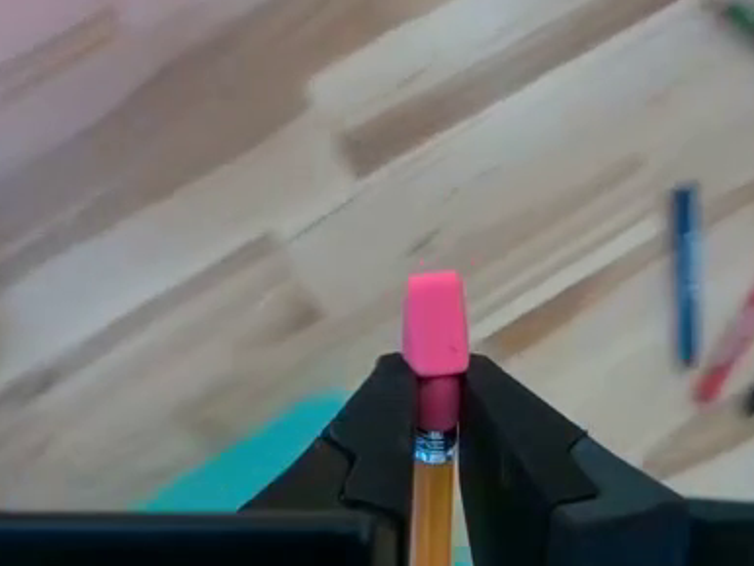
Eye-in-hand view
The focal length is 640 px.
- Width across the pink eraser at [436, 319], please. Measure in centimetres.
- About 1.0 cm
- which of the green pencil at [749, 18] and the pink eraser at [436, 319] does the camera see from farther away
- The green pencil
